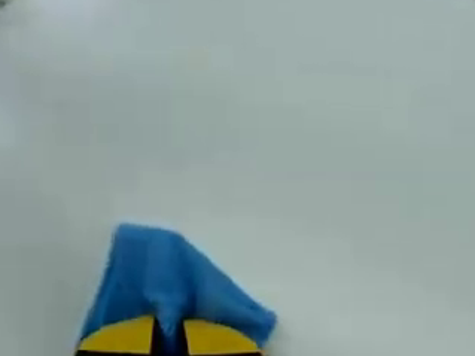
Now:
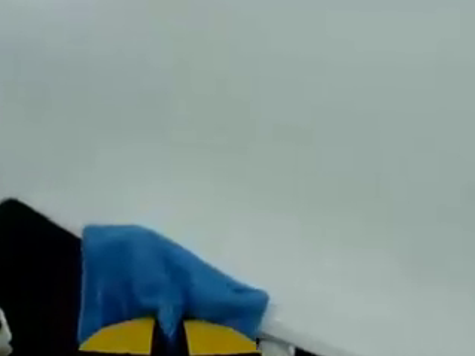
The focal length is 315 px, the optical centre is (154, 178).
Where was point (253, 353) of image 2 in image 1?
on the gripper
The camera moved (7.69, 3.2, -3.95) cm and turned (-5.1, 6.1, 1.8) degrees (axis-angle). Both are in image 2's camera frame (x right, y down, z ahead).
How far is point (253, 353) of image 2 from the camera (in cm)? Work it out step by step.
In image 1: it moves with the camera, so can't triangulate
Depth ~ 8.0 cm
